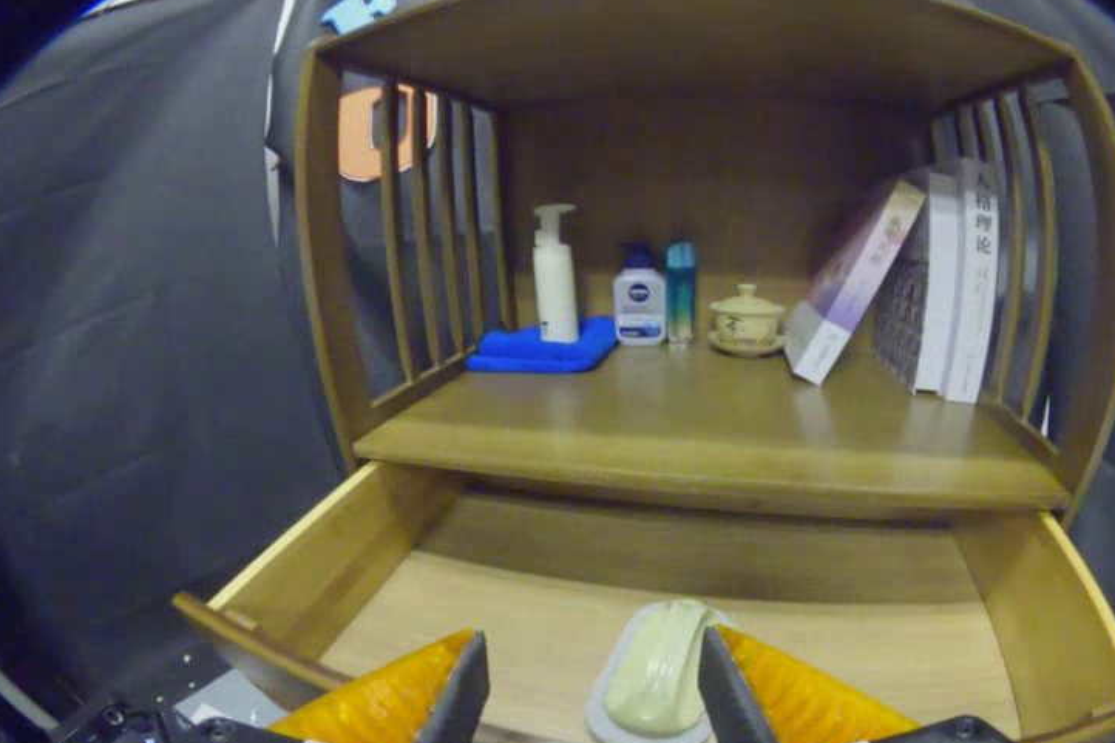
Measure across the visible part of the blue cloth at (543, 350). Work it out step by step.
Physical size ≈ 16.7 cm
Edge pixels: (466, 362), (614, 340)
Apparent size = √((614 - 466)² + (362 - 340)²) = 150 px
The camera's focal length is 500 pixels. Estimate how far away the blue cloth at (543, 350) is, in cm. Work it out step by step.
Depth = focal length × physical size / apparent size = 500 × 16.7 / 150 = 55.7 cm
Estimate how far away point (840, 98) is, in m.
0.376
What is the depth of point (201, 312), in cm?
75.9
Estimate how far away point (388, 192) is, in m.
0.344
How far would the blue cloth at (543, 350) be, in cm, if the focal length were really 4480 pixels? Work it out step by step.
Depth = focal length × physical size / apparent size = 4480 × 16.7 / 150 = 498.8 cm
